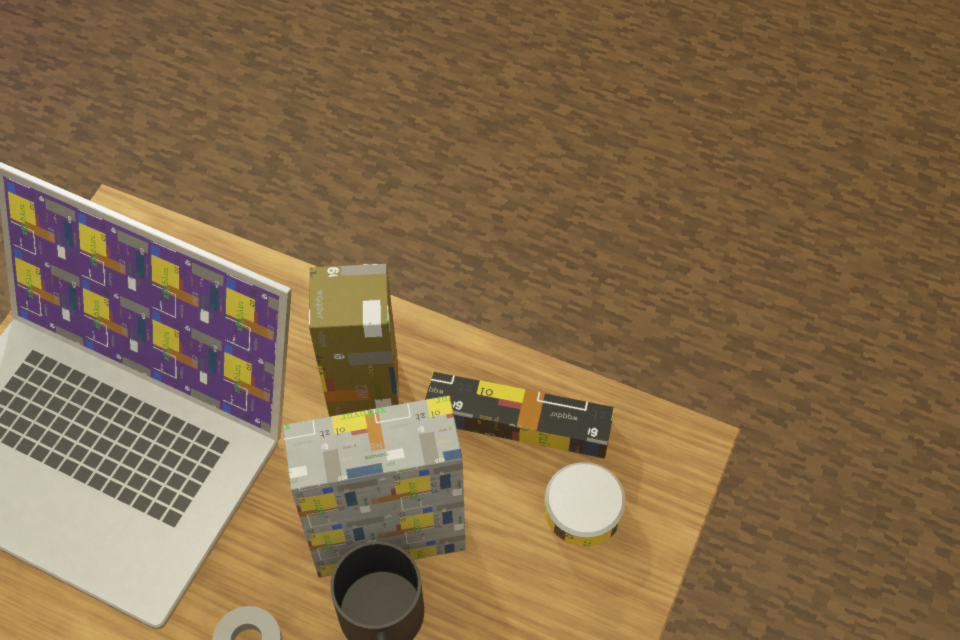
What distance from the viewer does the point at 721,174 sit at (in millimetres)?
2789

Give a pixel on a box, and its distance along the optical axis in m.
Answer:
(525, 414), 1.461 m

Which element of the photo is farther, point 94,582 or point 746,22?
point 746,22

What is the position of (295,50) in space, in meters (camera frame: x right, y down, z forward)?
(-0.407, -0.594, 2.964)

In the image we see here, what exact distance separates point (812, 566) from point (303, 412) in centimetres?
120.3

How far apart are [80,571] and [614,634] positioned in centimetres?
55.7

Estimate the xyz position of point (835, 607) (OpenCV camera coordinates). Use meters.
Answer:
(0.614, 0.497, 2.321)

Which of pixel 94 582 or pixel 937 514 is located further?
pixel 937 514

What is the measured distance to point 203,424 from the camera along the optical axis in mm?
1484

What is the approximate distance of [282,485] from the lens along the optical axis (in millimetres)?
1460

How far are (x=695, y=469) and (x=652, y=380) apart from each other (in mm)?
1083

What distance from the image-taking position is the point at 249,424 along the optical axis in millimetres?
1477

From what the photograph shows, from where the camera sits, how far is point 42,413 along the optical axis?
4.889 ft

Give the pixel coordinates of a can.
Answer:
(584, 504)

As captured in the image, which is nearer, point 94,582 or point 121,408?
point 94,582

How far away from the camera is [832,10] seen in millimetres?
3018

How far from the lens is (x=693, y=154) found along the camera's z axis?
281.5 cm

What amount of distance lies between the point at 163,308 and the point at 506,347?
38.8cm

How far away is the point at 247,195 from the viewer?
276.6cm
